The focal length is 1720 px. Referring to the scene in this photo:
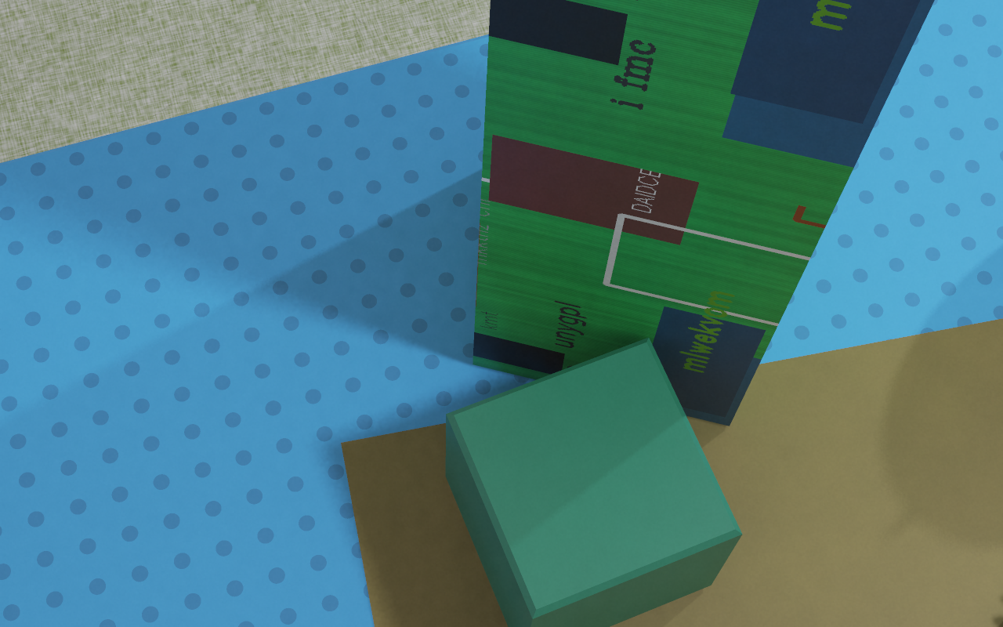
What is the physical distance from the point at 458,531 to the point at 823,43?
0.653 feet

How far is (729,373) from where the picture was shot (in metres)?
0.423

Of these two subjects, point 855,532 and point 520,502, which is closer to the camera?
point 520,502

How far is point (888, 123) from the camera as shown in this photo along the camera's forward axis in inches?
19.46

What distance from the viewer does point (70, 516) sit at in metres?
0.442

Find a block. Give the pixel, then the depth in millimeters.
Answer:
[588, 494], 394 millimeters

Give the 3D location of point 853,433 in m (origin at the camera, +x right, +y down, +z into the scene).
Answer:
(0.094, 0.032, 0.458)

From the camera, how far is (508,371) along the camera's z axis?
0.459 m

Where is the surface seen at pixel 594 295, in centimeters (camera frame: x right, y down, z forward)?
(2.2, -0.4, 40.0)

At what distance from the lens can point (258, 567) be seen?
0.439 meters

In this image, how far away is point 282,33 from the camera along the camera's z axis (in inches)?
52.33

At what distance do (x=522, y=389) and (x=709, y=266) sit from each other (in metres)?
0.058

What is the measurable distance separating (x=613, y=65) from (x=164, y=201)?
20.5cm

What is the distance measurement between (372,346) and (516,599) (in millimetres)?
94

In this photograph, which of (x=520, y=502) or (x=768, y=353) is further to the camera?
(x=768, y=353)

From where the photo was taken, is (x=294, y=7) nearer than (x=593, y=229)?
No

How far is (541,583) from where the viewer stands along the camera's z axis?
386 mm

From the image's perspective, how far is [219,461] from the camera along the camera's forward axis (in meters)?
0.449
